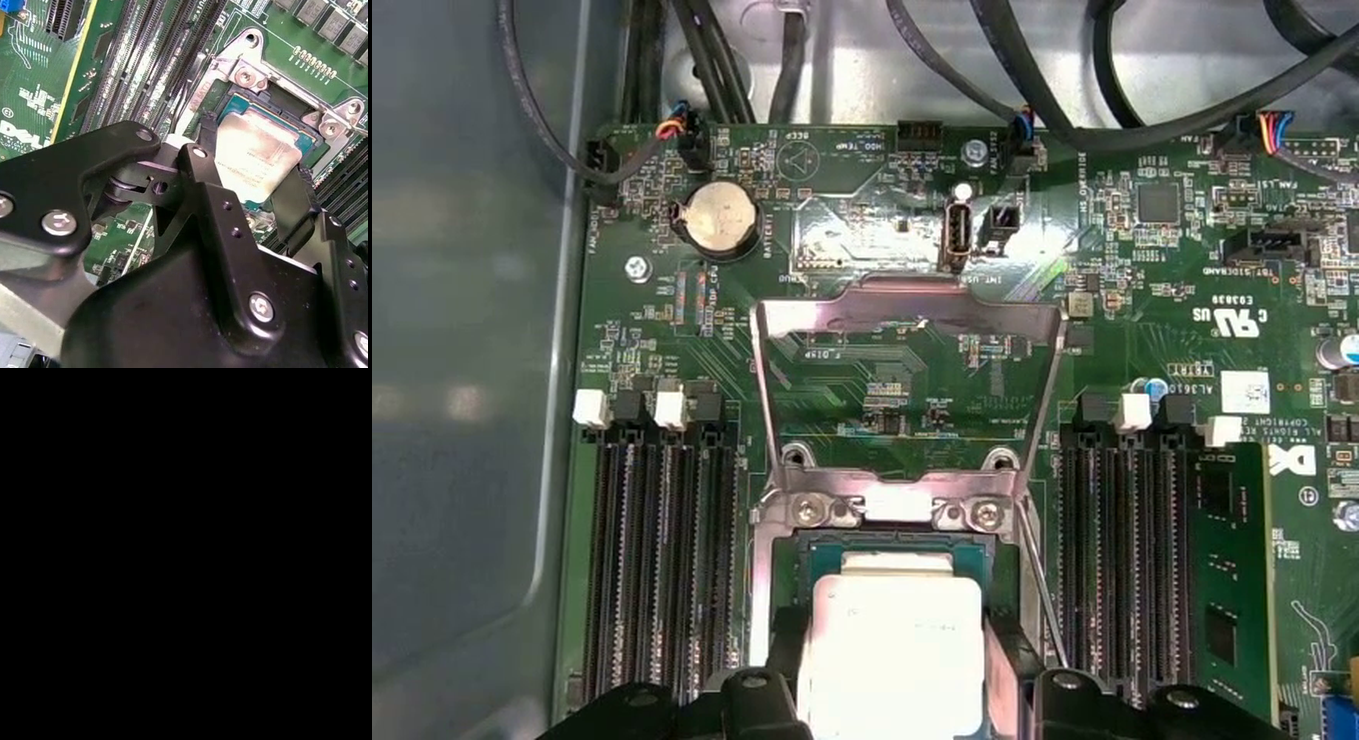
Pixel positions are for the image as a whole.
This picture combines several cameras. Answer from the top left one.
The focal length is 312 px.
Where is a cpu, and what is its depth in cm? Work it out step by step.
Location: (255, 148)
Opposite edges: (219, 119), (286, 175)
Size in the image = √((286 - 219)² + (175 - 119)²) = 87 px
Real size ≈ 4.3 cm
Distance from the camera = focal length × real size / size in the image = 312 × 4.3 / 87 = 15.4 cm
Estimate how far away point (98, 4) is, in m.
0.092
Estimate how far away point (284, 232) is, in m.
0.135
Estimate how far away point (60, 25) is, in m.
0.115
